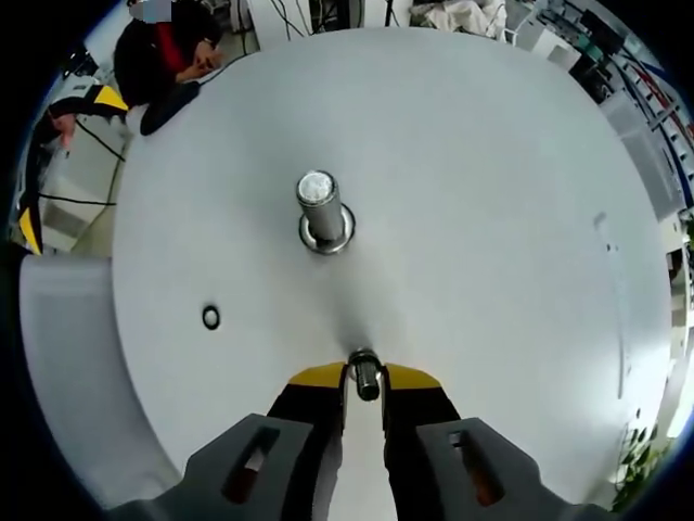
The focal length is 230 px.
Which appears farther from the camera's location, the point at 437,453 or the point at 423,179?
the point at 423,179

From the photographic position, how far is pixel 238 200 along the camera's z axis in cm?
16.9

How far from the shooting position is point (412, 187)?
0.557ft

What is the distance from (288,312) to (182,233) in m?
0.126

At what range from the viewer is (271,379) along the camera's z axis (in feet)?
0.467

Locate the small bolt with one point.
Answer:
[368,375]

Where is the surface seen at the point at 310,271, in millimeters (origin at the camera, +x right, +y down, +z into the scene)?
(-31, 4, 157)

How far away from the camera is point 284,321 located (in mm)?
150

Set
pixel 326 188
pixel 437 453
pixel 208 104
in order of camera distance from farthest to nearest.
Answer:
pixel 208 104
pixel 326 188
pixel 437 453

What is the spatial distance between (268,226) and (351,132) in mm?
110

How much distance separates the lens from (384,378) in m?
0.093

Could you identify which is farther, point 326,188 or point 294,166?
point 294,166

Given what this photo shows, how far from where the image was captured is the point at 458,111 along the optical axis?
0.191 m

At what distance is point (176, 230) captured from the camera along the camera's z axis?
165 millimetres

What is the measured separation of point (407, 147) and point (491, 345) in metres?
0.177

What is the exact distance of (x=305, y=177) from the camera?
9.6cm

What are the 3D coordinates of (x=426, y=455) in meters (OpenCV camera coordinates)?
(0.019, 0.051, 0.044)

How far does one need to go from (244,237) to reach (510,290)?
0.214 m
